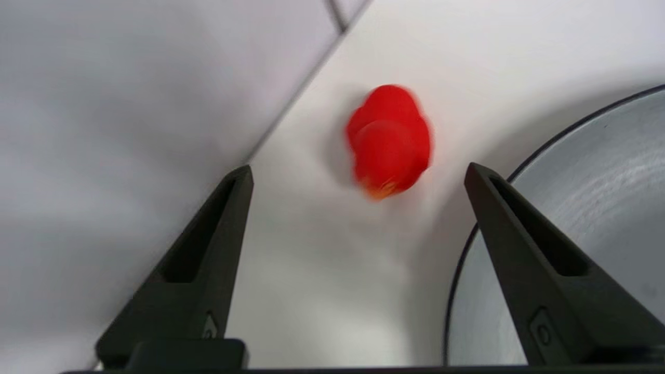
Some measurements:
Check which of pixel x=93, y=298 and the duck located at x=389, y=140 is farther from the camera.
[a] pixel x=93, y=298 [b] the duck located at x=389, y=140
[a] pixel x=93, y=298
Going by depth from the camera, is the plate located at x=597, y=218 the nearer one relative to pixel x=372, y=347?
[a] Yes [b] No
[a] Yes
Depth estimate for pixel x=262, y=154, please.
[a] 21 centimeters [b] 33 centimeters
[a] 21 centimeters
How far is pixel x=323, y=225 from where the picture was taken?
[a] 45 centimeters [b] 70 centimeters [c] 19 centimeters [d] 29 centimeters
[c] 19 centimeters
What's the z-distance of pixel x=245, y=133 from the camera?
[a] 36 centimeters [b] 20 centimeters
[b] 20 centimeters
